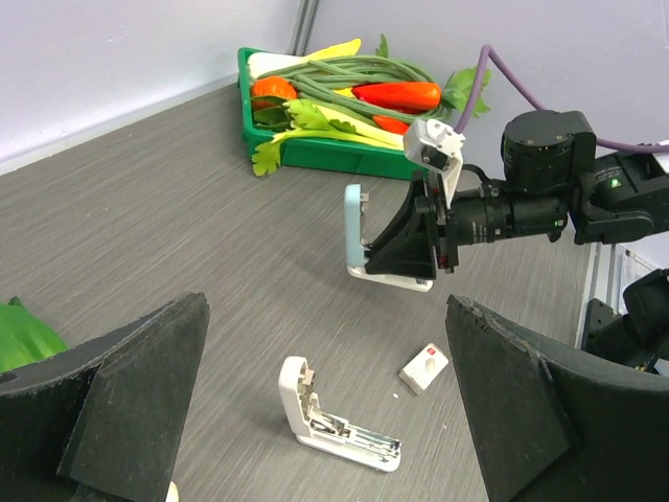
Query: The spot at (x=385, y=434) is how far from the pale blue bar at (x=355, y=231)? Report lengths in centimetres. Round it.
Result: 21
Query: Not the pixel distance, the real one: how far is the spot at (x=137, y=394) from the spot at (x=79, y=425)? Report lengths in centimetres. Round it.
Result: 2
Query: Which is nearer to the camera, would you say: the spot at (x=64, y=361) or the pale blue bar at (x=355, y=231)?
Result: spot at (x=64, y=361)
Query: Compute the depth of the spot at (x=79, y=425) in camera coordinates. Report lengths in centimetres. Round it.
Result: 7
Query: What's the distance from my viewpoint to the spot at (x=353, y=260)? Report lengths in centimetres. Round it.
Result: 47
